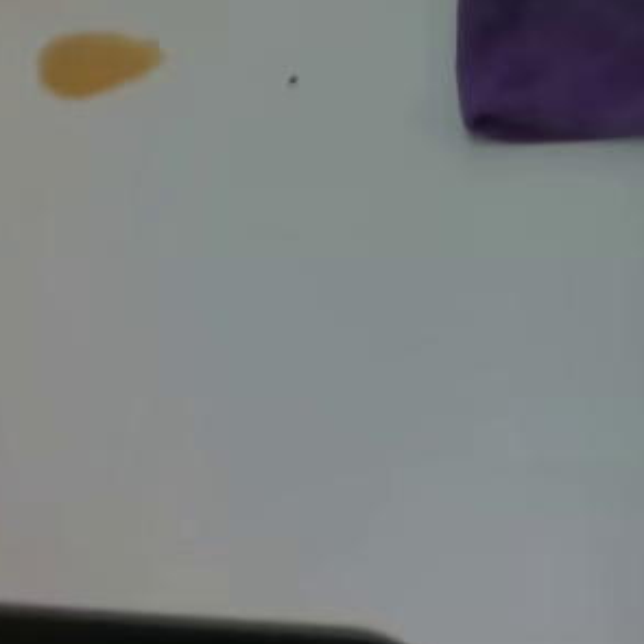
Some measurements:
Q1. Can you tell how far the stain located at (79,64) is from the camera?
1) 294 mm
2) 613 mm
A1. 2)

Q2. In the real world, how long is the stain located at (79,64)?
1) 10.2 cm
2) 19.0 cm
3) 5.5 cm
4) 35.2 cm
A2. 3)

